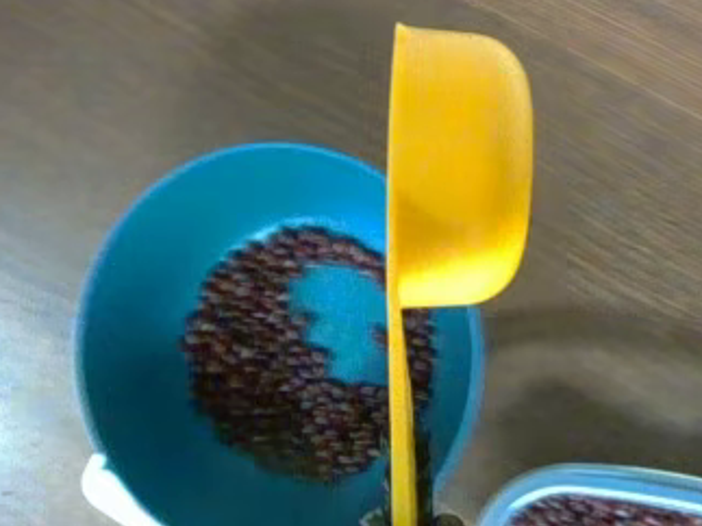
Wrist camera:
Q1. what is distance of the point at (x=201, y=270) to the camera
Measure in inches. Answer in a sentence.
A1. Along the camera's viewing axis, the point at (x=201, y=270) is 13.8 in out.

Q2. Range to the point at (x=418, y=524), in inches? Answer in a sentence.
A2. The picture puts the point at (x=418, y=524) at a depth of 3.3 in.

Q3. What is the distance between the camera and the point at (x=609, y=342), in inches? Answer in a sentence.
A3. As far as I can tell, the point at (x=609, y=342) is 13.7 in from the camera.

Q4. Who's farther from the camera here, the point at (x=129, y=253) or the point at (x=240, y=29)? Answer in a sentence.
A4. Comparing how far the point at (x=129, y=253) and the point at (x=240, y=29) are from the camera, the farther is the point at (x=240, y=29).

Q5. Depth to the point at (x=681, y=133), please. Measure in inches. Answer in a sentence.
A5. Relative to the camera, the point at (x=681, y=133) sits at a depth of 13.7 in.

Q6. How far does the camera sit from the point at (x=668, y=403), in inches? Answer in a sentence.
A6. The camera sees the point at (x=668, y=403) at a depth of 13.3 in.

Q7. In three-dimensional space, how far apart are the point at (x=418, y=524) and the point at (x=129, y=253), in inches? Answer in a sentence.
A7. A straight line from the point at (x=418, y=524) to the point at (x=129, y=253) would be 9.9 in long.

